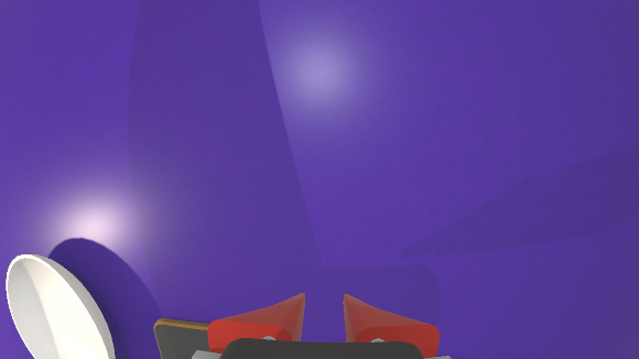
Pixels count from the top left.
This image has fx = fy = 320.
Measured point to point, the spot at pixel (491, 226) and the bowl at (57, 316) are 38.7 centimetres apart.
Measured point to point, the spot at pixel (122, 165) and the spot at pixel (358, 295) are 19.1 centimetres apart.
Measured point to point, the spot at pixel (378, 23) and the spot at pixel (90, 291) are 30.9 centimetres apart.
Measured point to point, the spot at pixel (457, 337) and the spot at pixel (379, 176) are 13.7 centimetres apart.
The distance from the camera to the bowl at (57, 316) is 21.6 centimetres.
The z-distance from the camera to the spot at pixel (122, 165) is 20.3 centimetres.
